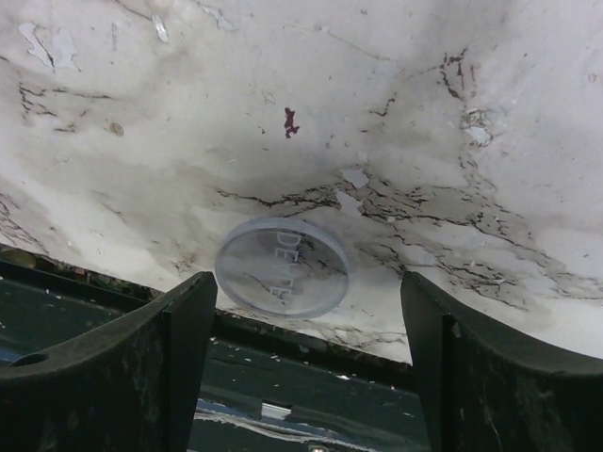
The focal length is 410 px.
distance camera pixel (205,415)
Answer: About 231 millimetres from the camera.
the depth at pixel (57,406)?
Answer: Its depth is about 62 millimetres.
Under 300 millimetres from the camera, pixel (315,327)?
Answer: yep
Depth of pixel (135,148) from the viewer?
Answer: That's 130 millimetres.
